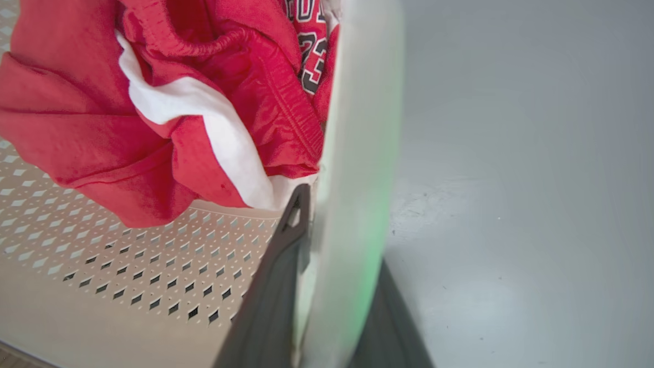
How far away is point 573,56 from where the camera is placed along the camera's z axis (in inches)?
10.44

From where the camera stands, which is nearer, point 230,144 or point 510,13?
point 230,144

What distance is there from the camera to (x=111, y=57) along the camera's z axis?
15.4 cm

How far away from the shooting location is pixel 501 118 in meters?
0.302

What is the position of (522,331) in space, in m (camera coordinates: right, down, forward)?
(0.297, 0.225, 0.424)

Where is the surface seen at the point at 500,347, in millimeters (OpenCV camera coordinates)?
(277, 261, 445)

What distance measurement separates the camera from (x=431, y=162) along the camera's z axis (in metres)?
0.337

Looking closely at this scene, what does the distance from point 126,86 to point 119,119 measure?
0.83 inches

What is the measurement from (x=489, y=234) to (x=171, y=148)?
0.376 meters

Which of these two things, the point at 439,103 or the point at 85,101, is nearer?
the point at 85,101

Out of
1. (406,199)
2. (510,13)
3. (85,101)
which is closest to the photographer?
(85,101)

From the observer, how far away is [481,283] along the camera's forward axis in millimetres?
399

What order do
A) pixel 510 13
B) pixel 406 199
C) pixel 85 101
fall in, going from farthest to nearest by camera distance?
pixel 406 199
pixel 510 13
pixel 85 101

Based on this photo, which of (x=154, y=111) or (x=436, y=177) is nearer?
(x=154, y=111)

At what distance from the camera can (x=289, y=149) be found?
18.1 cm

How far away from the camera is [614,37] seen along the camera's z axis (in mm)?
252

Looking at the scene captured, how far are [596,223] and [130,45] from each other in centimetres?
49.9

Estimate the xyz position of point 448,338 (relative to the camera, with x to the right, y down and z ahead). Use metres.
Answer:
(0.198, 0.254, 0.458)

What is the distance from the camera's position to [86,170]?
0.158 metres

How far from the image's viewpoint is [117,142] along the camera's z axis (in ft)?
0.525

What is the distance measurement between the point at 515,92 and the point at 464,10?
0.327ft

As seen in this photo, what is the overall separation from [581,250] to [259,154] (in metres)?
0.421
